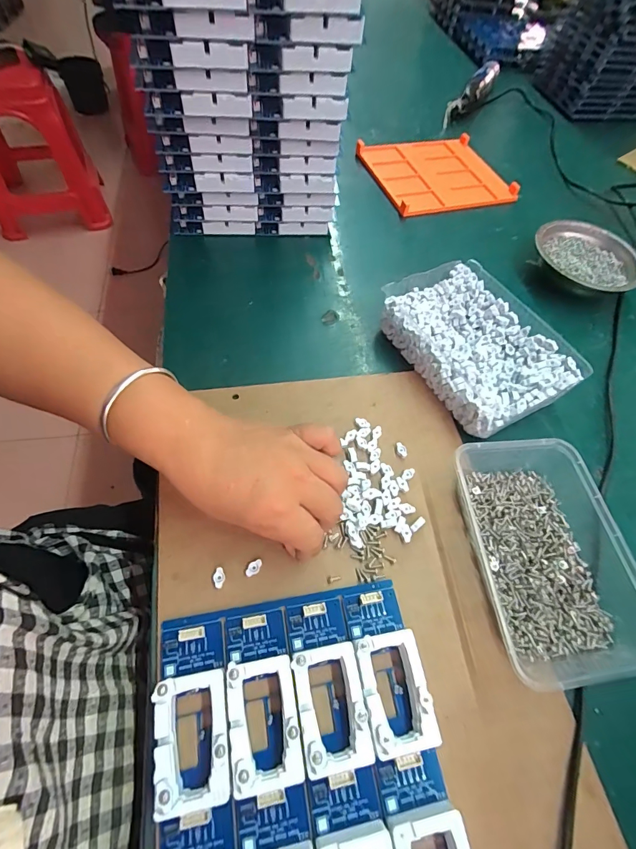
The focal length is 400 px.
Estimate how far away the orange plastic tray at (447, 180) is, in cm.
58.9
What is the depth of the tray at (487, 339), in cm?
39.5
